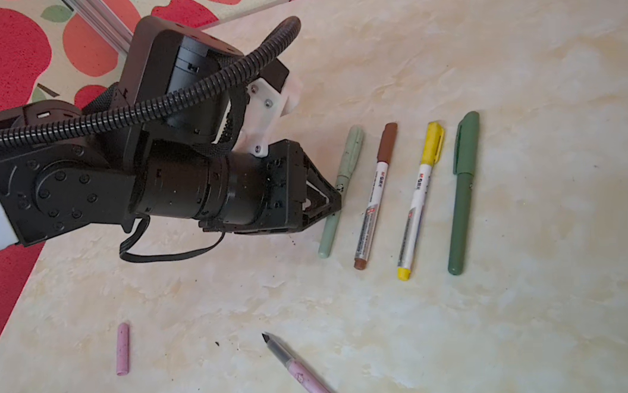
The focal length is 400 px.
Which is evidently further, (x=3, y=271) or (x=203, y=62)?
(x=3, y=271)

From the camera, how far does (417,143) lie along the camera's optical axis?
0.41 m

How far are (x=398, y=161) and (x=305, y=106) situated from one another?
0.15 meters

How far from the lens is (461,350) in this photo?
31.9cm

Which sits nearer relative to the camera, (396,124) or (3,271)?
(396,124)

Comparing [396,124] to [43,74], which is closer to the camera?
[396,124]

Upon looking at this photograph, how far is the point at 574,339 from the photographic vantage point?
0.982 ft

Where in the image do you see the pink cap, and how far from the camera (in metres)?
(122, 349), 0.440 metres

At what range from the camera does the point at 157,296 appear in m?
0.47

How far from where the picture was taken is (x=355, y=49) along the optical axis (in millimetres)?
508

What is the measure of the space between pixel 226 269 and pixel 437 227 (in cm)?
21.8

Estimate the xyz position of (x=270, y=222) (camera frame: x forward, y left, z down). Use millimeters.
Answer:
(317, 37, 19)

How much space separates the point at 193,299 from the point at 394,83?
31.4 cm

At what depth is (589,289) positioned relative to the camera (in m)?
0.31

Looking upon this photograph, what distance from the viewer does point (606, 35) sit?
0.39 m

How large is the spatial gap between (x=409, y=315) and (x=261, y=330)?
5.38 inches

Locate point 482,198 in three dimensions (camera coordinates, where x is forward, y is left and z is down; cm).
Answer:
(36.5, -13.0, 0.2)

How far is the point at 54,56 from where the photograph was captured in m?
0.71
